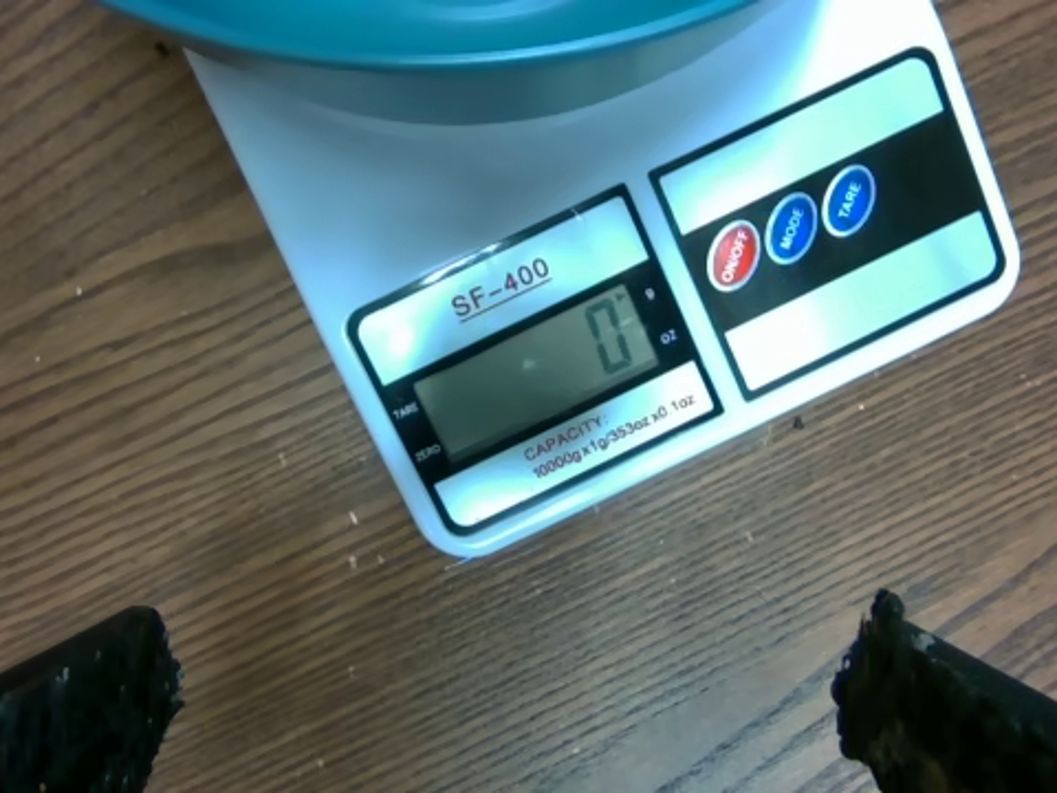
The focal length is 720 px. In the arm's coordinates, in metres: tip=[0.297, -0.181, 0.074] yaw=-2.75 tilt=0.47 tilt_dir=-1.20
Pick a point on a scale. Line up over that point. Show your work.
Scale: at (853, 331)
Spot straight below the gripper: (518, 551)
Offset right in the image ≈ 0.076 m
Offset up in the image ≈ 0.051 m
Image right, in the arm's axes = (cos(yaw), sin(yaw)) = (cos(-2.75), sin(-2.75)) = (-0.924, -0.382)
Image up, in the arm's axes = (-sin(yaw), cos(yaw)) = (0.382, -0.924)
Move = offset right · image right + offset up · image up = 0.076 · (-0.924, -0.382) + 0.051 · (0.382, -0.924) = (-0.051, -0.076) m
New position = tip + move = (0.297, -0.181) + (-0.051, -0.076) = (0.246, -0.257) m
Distance to move = √((-0.051)² + (-0.076)²) = 0.092 m
Lined up already (within 0.02 m)? 0.092 ≥ 0.02, so no
